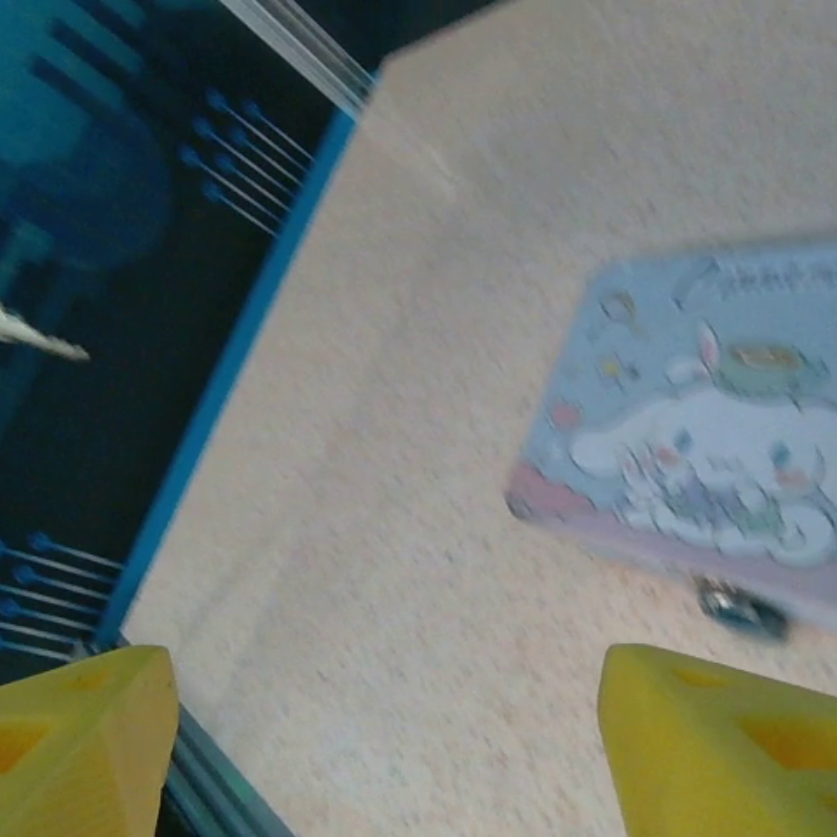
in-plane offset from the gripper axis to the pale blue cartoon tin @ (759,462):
5.1 inches right / 1.7 inches down
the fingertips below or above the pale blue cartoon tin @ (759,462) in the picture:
below
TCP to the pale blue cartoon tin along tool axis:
5.3 inches
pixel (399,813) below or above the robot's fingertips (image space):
below
